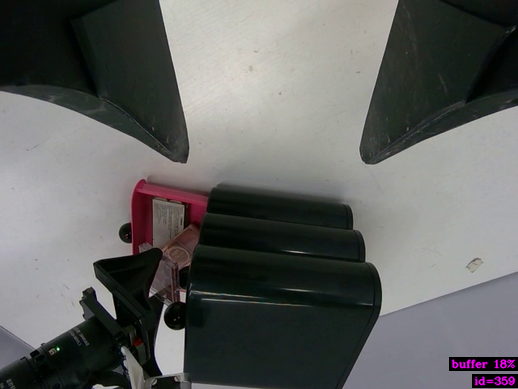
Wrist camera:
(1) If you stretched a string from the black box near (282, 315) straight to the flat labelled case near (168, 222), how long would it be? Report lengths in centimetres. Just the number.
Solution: 22.1
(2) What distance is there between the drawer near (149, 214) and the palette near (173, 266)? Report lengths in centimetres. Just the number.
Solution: 9.5
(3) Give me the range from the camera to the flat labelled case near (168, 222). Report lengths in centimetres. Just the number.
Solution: 44.9
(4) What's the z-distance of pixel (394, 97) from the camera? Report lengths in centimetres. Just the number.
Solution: 11.3
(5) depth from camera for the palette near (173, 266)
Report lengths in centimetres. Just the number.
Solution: 39.9
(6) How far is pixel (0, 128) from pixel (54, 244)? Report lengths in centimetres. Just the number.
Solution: 19.0
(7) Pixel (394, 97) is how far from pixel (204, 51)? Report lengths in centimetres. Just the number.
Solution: 29.7
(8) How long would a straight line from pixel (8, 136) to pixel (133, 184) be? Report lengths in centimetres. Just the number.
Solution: 16.4
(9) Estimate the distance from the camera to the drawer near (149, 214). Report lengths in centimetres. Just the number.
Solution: 45.1
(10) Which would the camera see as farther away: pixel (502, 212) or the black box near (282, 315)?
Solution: pixel (502, 212)
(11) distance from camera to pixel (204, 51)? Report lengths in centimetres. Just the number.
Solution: 35.8
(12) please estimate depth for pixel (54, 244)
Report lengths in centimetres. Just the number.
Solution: 49.6
